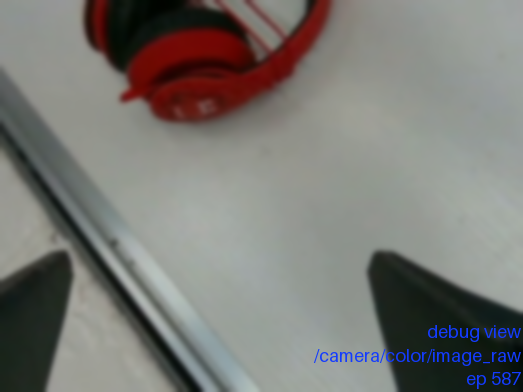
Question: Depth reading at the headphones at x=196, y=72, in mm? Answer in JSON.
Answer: {"estimate_mm": 318}

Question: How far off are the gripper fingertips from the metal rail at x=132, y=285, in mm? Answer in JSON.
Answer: {"estimate_mm": 250}

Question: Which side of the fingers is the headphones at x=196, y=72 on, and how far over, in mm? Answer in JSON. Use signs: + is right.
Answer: {"right_mm": -15}

